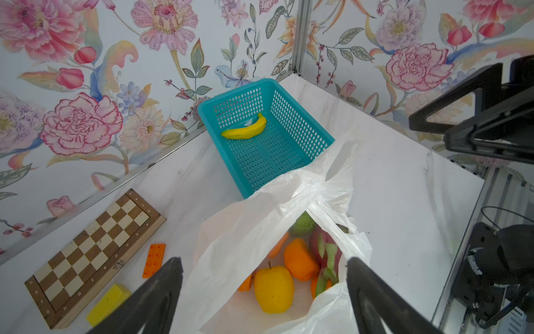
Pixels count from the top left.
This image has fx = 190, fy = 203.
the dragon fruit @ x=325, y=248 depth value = 34.6 cm
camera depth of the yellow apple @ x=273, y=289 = 33.0 cm
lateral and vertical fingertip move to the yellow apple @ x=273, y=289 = 1.8 cm right and 24.7 cm down
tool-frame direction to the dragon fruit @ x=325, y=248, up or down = Down
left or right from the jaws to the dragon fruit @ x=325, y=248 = Right
